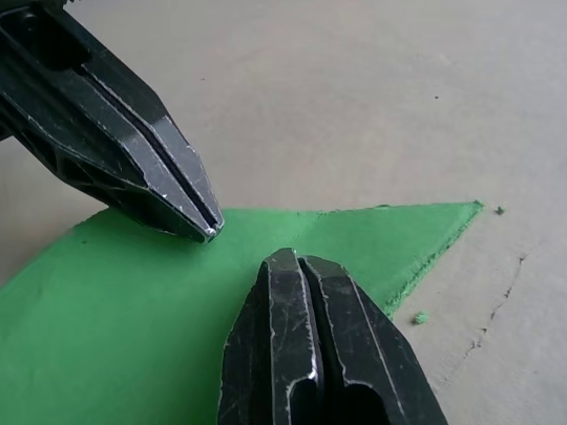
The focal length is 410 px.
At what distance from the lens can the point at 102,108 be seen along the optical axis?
0.320 feet

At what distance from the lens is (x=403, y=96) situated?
0.157 metres

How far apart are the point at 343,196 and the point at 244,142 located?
1.98 inches

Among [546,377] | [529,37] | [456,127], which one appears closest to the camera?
[546,377]

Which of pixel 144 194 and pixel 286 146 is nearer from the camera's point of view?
pixel 144 194

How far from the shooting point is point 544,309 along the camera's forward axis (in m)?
0.098

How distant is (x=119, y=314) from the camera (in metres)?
0.103

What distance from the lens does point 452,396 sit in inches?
3.51

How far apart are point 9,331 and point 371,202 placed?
0.106 metres

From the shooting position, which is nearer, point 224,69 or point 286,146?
point 286,146

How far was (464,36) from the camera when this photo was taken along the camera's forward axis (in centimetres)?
17.6

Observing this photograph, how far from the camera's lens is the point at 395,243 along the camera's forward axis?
0.112 meters

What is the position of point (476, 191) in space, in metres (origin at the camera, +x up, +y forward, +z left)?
(0.006, 0.121, -0.056)

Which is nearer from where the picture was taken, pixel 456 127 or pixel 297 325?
pixel 297 325

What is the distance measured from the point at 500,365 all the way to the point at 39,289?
0.118 m

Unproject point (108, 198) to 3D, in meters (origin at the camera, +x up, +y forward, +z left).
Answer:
(0.004, 0.109, 0.047)

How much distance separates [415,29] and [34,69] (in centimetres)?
15.8

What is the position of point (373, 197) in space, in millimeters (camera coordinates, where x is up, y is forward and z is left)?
(4, 126, -27)

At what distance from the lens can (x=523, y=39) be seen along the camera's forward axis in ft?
0.549

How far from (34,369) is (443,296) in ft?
0.336

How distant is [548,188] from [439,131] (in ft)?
0.125

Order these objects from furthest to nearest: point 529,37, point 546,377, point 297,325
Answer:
1. point 529,37
2. point 546,377
3. point 297,325

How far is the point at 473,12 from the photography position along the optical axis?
188 mm
